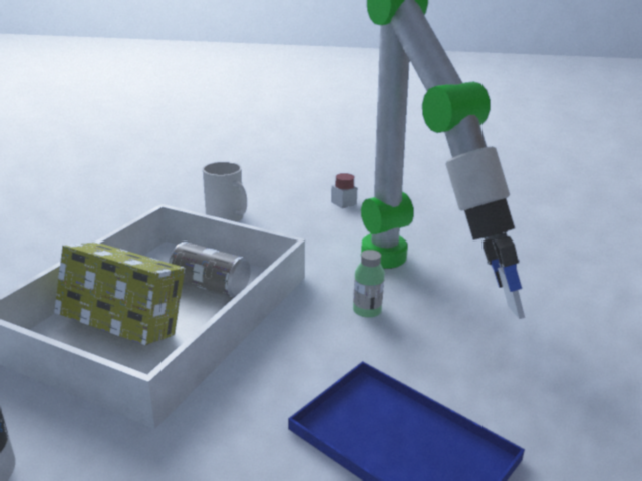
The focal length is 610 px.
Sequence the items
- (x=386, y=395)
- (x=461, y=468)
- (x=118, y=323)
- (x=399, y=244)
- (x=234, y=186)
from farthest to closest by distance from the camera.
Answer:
1. (x=234, y=186)
2. (x=399, y=244)
3. (x=118, y=323)
4. (x=386, y=395)
5. (x=461, y=468)

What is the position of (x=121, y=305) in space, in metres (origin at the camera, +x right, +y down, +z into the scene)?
(-0.278, 0.090, 0.858)

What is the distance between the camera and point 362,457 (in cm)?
70.9

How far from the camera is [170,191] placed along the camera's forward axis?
4.530ft

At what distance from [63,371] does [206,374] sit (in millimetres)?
179

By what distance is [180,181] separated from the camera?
4.704 ft

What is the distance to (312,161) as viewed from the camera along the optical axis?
1572mm

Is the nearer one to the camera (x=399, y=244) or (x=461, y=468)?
(x=461, y=468)

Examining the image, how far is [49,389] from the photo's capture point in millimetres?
802

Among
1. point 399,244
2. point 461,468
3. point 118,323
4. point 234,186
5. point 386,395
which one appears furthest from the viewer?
point 234,186

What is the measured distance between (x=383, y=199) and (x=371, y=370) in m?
0.336

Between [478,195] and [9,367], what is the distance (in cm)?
67.9

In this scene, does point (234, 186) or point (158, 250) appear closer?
point (158, 250)

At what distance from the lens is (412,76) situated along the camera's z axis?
245.6cm

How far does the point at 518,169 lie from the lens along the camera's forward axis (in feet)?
5.106

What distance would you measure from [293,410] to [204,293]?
1.009 ft

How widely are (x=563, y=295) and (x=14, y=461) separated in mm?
843

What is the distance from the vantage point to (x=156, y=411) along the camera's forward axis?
74.0 cm

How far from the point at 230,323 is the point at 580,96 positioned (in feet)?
6.090

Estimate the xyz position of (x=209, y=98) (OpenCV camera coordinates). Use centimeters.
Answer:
(-38.0, -48.3, 208.9)

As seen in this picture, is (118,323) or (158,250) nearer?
(118,323)

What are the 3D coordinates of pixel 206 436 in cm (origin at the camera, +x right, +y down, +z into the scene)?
(-13.8, 23.5, 73.6)

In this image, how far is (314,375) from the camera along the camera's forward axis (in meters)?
0.839
